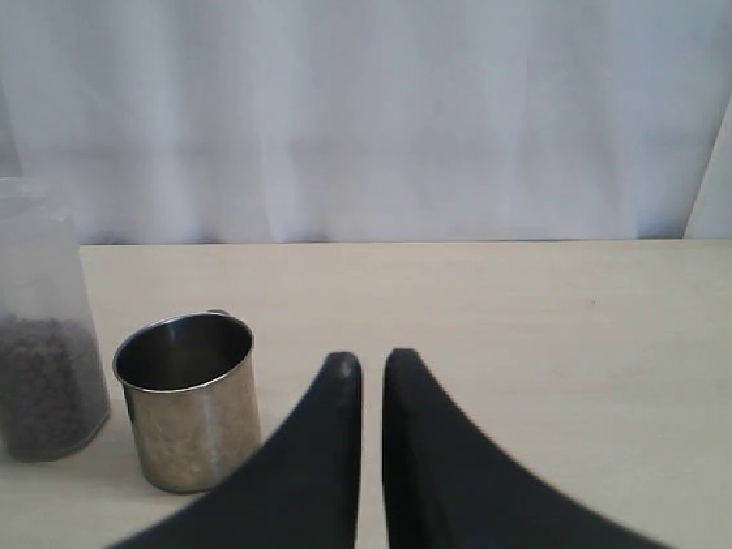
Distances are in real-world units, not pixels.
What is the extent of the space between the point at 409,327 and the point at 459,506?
0.52 metres

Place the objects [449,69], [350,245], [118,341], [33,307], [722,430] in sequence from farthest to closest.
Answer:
[350,245] → [449,69] → [118,341] → [722,430] → [33,307]

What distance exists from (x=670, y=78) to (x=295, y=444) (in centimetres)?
68.4

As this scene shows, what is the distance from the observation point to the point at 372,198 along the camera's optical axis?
724 millimetres

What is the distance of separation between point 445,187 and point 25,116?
0.46m

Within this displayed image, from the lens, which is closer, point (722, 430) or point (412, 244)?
point (722, 430)

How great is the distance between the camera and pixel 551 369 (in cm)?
52.1

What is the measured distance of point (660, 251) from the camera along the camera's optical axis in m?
0.72

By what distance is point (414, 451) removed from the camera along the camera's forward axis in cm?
8.1

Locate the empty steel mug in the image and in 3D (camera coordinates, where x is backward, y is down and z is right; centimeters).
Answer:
[188, 400], at (-36.7, 7.2, -10.1)

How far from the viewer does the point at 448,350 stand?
1.797ft

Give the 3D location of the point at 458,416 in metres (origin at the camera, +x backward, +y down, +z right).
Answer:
(-0.091, 0.020, 0.013)

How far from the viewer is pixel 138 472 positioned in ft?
1.39

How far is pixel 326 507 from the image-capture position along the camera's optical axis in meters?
0.07

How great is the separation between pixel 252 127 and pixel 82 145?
0.19 meters

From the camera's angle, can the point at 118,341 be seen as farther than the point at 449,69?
No

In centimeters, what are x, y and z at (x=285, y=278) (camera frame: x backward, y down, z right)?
(-67.1, 0.4, -8.5)

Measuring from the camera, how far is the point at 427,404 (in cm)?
9.4
